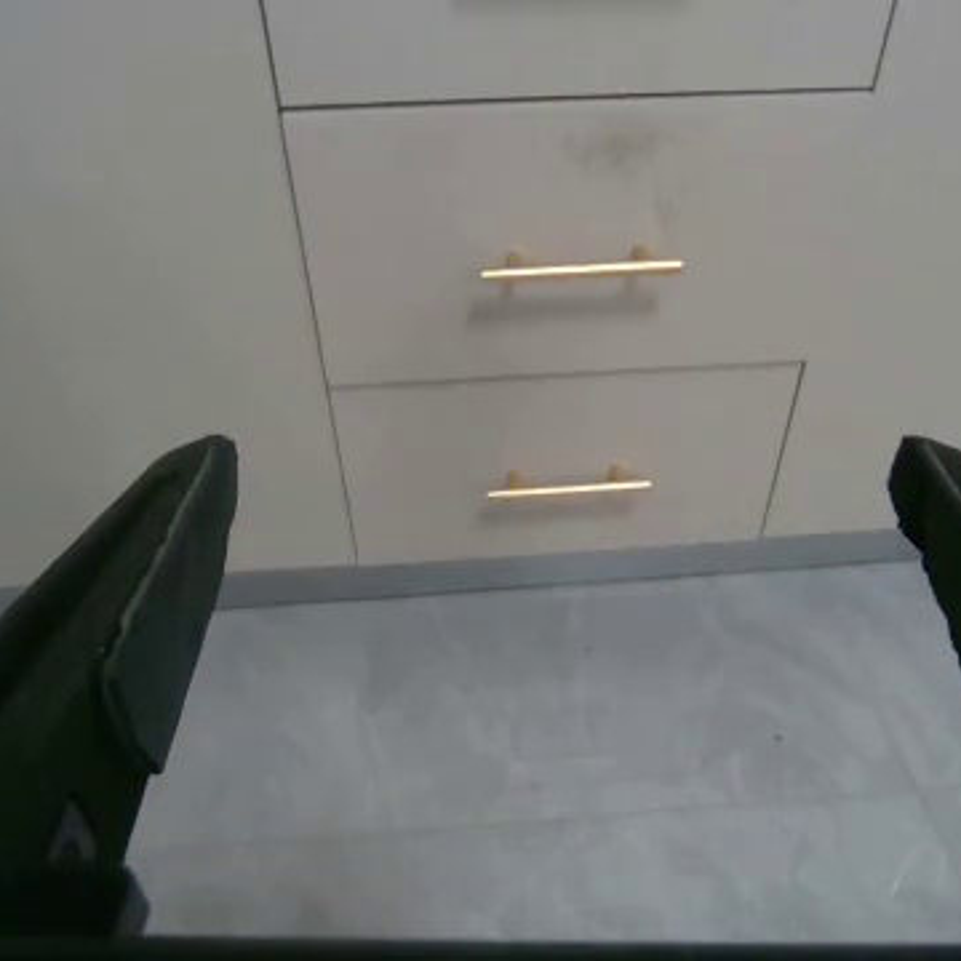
Straight-line distance, the drawer at (436, 439) to the gold handle at (620, 481): 171 mm.
The estimate for the length of the drawer at (436, 439) is 380 mm.
